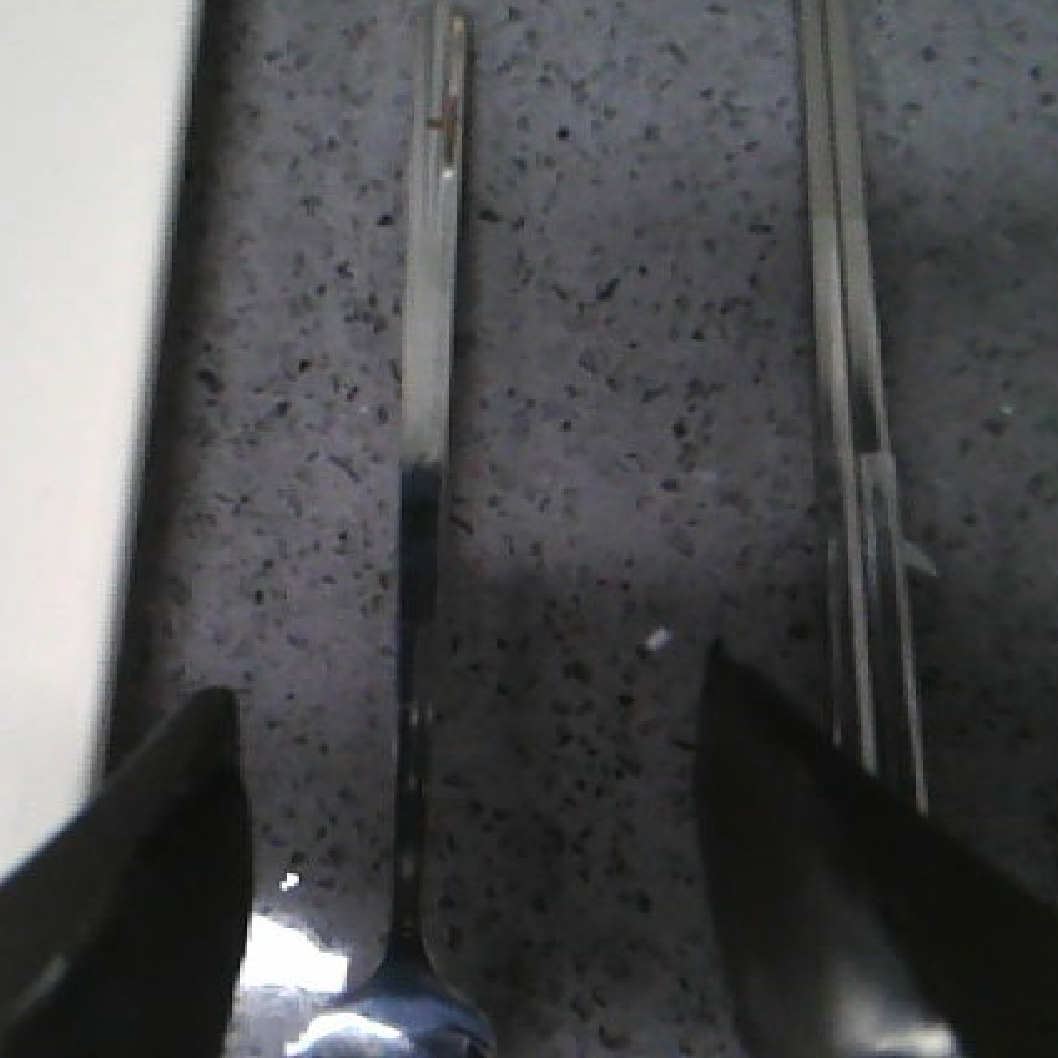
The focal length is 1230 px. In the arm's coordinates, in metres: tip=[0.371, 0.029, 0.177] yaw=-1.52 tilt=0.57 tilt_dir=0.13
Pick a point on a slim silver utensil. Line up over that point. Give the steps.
Slim silver utensil: pixel (869, 597)
Spot straight below the gripper: (500, 741)
Error right in the picture ≈ 0.052 m
Error up in the picture ≈ 0.019 m
Picture right, in the arm's axes = (cos(yaw), sin(yaw)) = (cos(-1.52), sin(-1.52)) = (0.051, -0.999)
Picture up, in the arm's axes = (-sin(yaw), cos(yaw)) = (0.999, 0.051)
Move = error right × picture right + error up × picture up = 0.052 × (0.051, -0.999) + 0.019 × (0.999, 0.051) = (0.022, -0.051) m
Target = tip + move = (0.371, 0.029) + (0.022, -0.051) = (0.393, -0.022) m
Distance to move = √(0.022² + (-0.051)²) = 0.056 m
Already lined up (within 0.02 m)? 0.056 ≥ 0.02, so no
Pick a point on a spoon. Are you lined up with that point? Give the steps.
Spoon: pixel (410, 1014)
Spot straight below the gripper: (500, 741)
Error right in the picture ≈ -0.012 m
Error up in the picture ≈ -0.031 m
Picture right, in the arm's axes = (cos(yaw), sin(yaw)) = (cos(-1.52), sin(-1.52)) = (0.051, -0.999)
Picture up, in the arm's axes = (-sin(yaw), cos(yaw)) = (0.999, 0.051)
Move = error right × picture right + error up × picture up = -0.012 × (0.051, -0.999) + (-0.031) × (0.999, 0.051) = (-0.032, 0.010) m
Target = tip + move = (0.371, 0.029) + (-0.032, 0.010) = (0.339, 0.039) m
Distance to move = √((-0.032)² + 0.010²) = 0.034 m
Lined up (within 0.02 m)? 0.034 ≥ 0.02, so no
